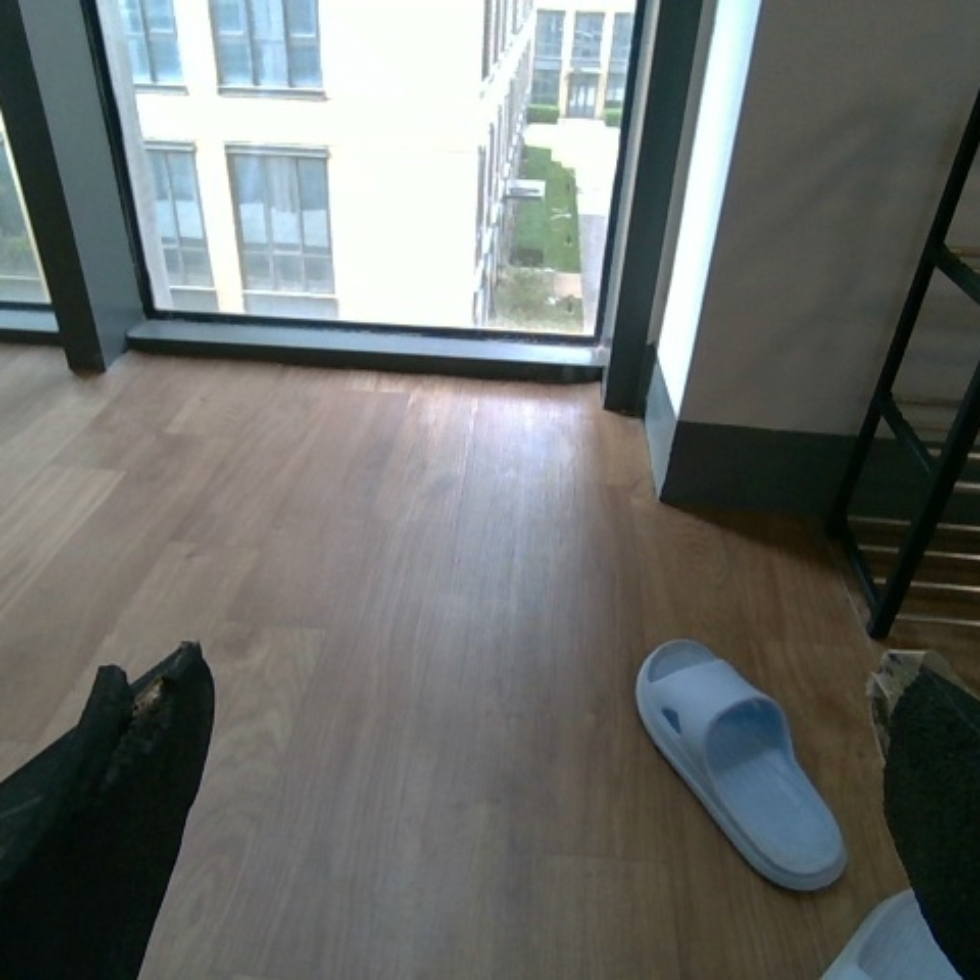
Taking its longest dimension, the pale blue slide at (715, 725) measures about 24.5 centimetres.
